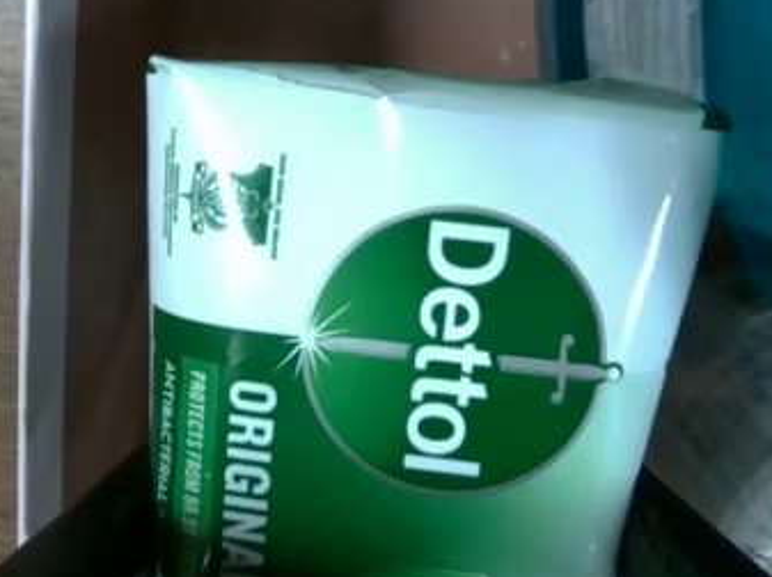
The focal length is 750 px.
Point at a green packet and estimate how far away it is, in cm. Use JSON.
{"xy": [424, 234], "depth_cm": 6.5}
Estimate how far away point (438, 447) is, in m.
0.069
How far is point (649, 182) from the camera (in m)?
0.064
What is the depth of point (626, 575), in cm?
7.6
